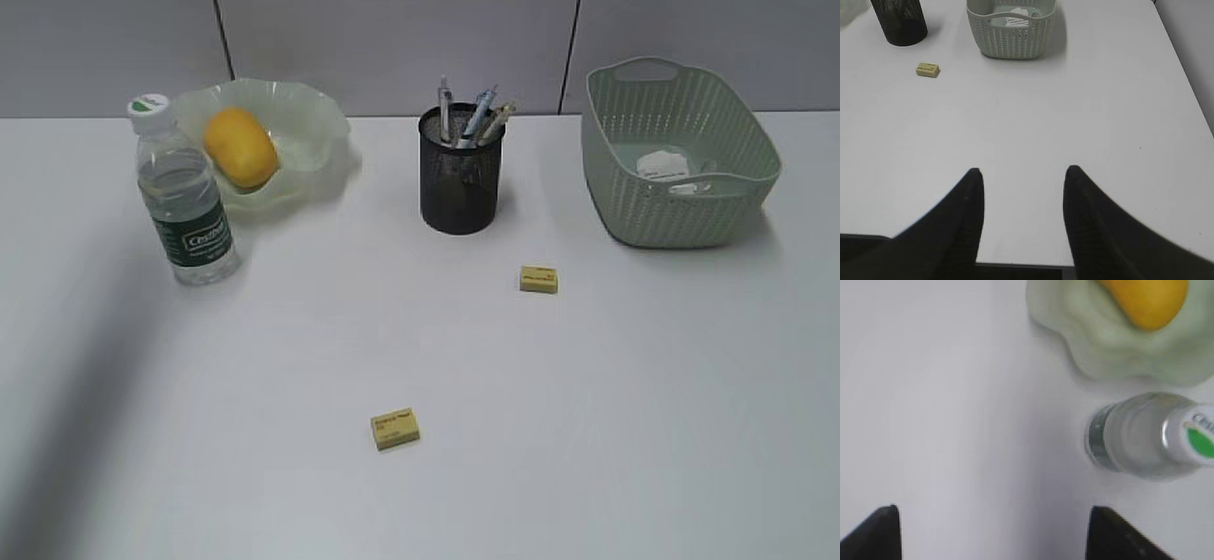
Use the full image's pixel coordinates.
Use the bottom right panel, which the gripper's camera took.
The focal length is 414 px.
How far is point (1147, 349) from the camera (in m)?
0.36
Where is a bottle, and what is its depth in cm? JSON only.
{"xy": [1153, 435], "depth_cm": 22.3}
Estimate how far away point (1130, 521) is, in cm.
36.1
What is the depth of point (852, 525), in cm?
37.2
